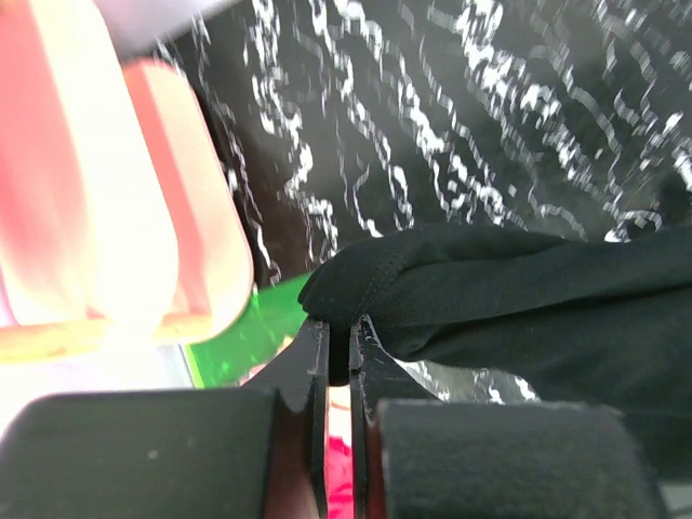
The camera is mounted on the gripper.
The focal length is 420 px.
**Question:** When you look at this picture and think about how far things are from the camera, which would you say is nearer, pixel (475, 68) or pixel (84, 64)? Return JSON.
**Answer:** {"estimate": "pixel (84, 64)"}

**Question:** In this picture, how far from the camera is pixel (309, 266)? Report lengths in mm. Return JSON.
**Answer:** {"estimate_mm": 539}

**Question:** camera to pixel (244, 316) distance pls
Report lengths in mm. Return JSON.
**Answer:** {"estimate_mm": 551}

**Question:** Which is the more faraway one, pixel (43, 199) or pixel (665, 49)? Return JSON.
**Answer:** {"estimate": "pixel (665, 49)"}

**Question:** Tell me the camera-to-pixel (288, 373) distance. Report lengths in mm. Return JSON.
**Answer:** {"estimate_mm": 87}

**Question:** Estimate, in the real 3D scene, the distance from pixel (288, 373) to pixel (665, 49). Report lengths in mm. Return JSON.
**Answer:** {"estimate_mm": 595}

